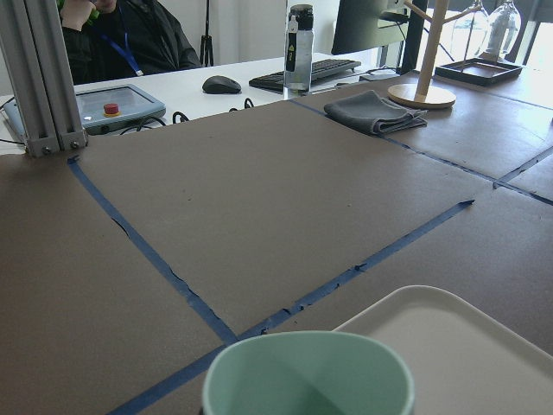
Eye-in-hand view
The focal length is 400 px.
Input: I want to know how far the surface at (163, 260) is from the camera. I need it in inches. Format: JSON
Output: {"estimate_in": 13.5}
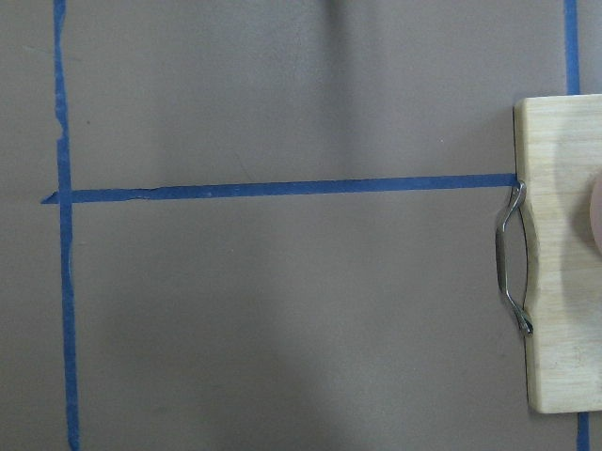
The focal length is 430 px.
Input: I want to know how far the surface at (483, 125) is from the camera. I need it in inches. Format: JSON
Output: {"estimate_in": 13.4}
